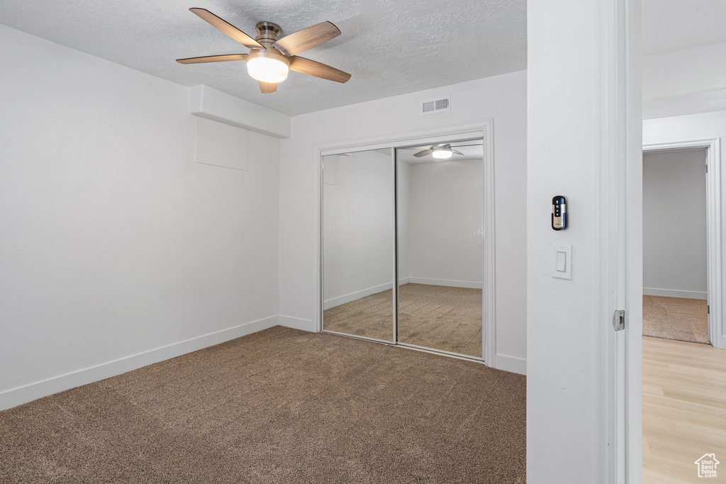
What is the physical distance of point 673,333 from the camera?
4.00 m

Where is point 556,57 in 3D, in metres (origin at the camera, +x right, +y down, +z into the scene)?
(0.63, -0.60, 1.20)

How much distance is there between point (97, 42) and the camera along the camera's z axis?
263 centimetres

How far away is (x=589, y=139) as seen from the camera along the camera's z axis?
3.63ft

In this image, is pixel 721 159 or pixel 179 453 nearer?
pixel 179 453

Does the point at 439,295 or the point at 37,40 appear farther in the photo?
the point at 439,295

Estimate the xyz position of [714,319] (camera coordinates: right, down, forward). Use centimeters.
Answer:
(330, 73, 346)

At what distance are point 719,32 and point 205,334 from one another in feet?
15.4

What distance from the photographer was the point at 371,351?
11.8ft

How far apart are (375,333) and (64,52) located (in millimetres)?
3532

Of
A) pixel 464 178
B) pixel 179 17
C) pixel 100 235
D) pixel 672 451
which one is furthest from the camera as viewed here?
pixel 464 178

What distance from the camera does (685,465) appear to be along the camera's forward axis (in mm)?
1781

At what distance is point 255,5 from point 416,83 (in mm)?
1643

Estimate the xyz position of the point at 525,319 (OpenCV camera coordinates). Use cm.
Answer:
(135, 64, 307)

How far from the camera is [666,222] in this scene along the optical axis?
6008 mm

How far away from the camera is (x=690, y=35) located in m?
2.46

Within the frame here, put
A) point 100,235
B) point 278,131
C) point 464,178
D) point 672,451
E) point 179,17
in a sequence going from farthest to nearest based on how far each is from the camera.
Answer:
1. point 278,131
2. point 464,178
3. point 100,235
4. point 179,17
5. point 672,451

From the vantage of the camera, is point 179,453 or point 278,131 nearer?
point 179,453

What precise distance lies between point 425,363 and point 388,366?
0.34 meters

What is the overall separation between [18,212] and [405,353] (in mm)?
3189

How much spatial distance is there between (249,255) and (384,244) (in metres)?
1.54

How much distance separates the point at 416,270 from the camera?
383cm

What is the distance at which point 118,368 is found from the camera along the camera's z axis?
3.02m
